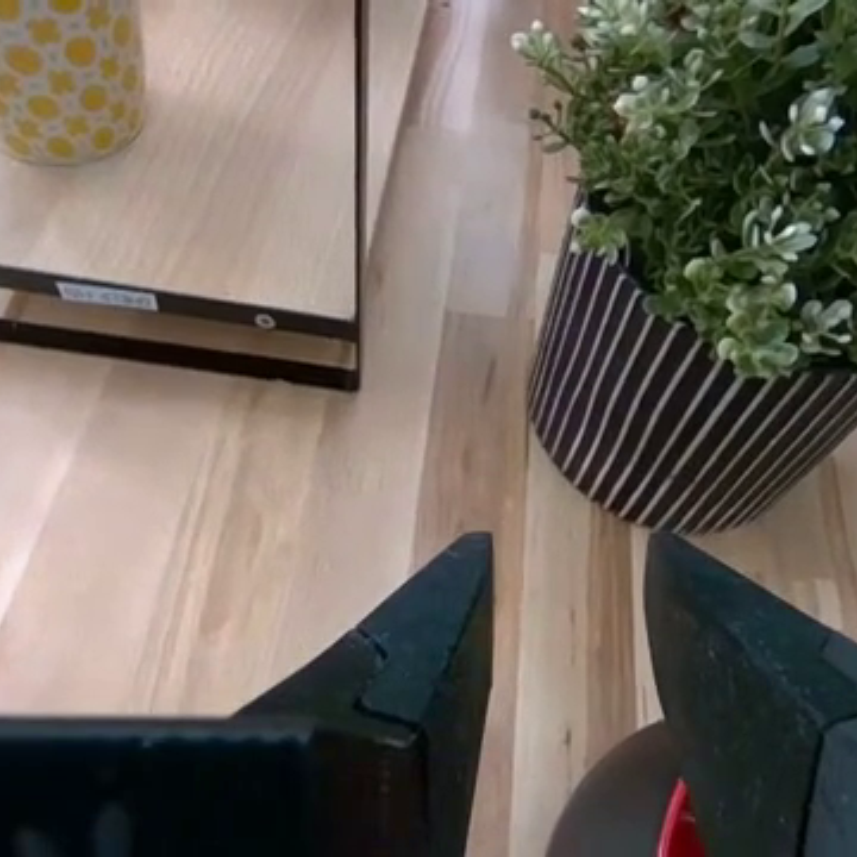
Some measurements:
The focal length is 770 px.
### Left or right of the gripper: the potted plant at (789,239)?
Right

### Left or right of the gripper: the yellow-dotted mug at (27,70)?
Left

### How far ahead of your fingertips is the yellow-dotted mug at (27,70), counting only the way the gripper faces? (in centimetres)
21.4 centimetres

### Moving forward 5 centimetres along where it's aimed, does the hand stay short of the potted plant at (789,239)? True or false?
True

